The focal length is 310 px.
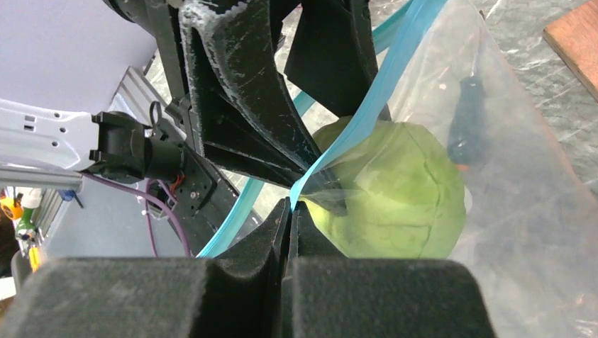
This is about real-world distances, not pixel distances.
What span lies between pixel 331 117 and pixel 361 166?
0.795ft

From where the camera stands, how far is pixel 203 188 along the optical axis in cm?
46.9

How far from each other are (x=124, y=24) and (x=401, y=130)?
2.181 feet

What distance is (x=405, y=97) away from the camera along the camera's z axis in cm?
33.2

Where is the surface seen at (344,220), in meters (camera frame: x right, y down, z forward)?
(0.022, 0.024, 0.147)

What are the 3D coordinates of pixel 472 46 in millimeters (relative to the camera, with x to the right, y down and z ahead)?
(173, -123, 301)

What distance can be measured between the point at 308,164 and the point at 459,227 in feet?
0.264

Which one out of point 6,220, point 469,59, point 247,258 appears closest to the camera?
point 247,258

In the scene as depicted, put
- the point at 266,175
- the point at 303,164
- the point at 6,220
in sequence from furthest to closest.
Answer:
the point at 6,220 → the point at 266,175 → the point at 303,164

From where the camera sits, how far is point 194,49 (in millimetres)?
83

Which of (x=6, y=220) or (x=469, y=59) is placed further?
(x=6, y=220)

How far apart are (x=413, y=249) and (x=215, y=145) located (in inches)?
4.05

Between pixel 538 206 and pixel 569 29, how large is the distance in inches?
5.91

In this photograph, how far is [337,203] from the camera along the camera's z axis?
0.144 meters

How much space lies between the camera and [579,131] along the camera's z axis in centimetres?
24.7

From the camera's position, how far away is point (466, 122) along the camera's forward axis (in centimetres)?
29.5

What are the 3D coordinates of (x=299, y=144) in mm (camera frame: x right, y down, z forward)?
(0, -10, 125)

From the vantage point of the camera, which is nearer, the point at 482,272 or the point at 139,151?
the point at 482,272

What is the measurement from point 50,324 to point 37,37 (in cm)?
71.2

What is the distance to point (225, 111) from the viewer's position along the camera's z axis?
130 mm

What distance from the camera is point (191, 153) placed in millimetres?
499

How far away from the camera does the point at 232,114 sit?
0.442 ft

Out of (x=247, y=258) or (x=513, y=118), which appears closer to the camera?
(x=247, y=258)
